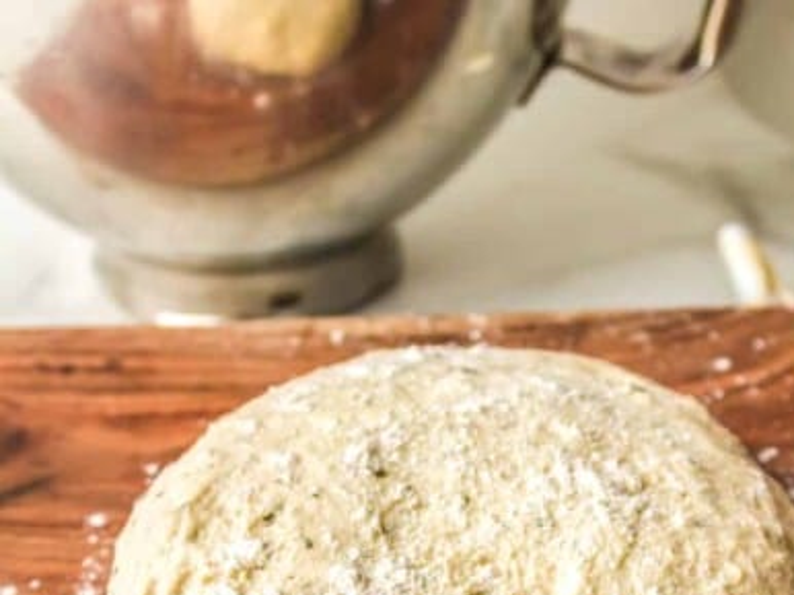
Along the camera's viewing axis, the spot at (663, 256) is 97.7 cm out.
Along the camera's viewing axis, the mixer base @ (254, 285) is 87.7 cm out.
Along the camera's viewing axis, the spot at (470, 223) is 100.3 cm out.
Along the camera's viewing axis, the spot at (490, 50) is 80.8 cm out.
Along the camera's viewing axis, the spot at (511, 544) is 63.8 cm out.
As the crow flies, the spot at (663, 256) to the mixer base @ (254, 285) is 19.3 cm.
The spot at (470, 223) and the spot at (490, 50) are 19.9 cm apart.
